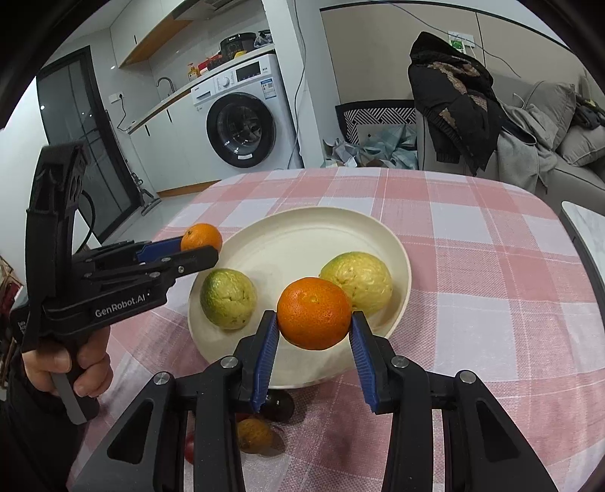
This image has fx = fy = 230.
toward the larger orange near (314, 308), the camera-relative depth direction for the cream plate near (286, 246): closer
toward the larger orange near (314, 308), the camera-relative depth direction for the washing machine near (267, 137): closer
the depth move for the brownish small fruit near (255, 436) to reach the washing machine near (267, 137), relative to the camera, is farther
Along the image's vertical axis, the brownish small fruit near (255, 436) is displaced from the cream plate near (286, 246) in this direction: down.
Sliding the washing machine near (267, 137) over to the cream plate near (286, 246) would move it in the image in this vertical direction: down.
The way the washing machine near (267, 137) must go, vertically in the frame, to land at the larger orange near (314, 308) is down.
